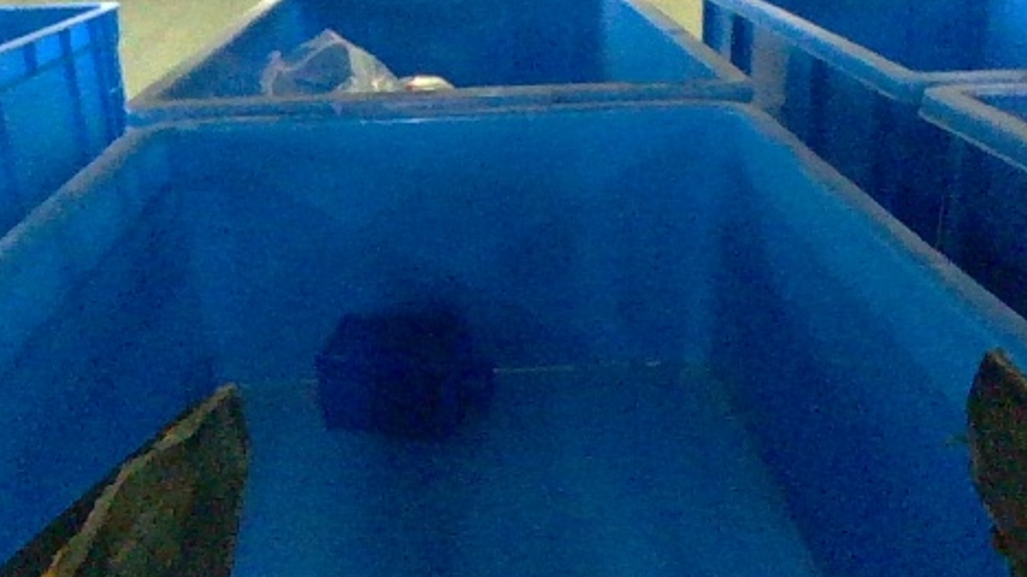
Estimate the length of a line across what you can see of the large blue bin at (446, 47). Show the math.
True size ≈ 33.7 cm
Edge pixels: (200, 56), (694, 39)
Apparent size = sqrt((694 - 200)^2 + (56 - 39)^2) = 494 px
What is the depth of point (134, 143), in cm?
42.4
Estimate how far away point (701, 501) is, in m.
0.415
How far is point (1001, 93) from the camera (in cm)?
47.5
